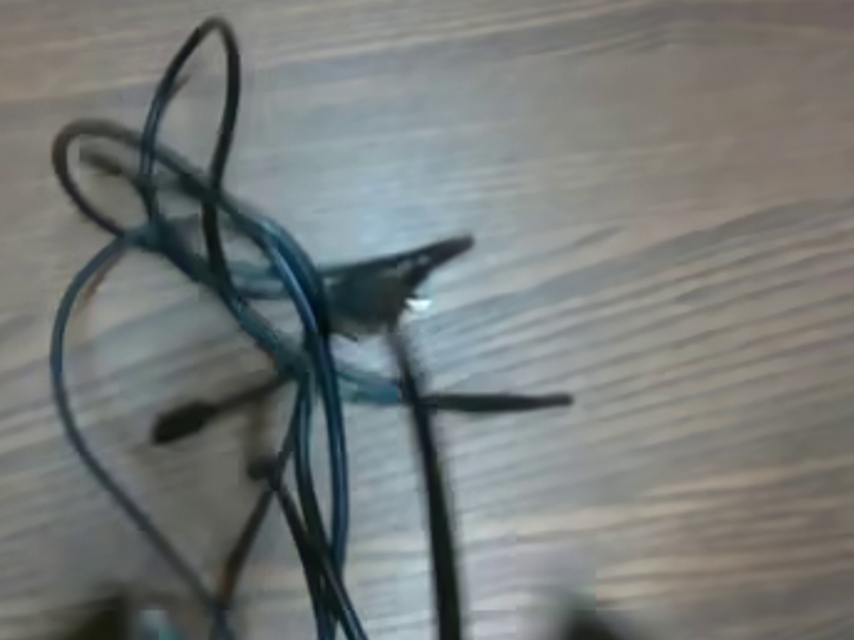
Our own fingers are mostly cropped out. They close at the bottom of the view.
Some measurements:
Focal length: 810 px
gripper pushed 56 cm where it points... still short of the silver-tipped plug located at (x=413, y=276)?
No
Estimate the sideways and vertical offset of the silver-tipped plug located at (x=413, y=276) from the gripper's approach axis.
2.4 cm right and 5.9 cm down
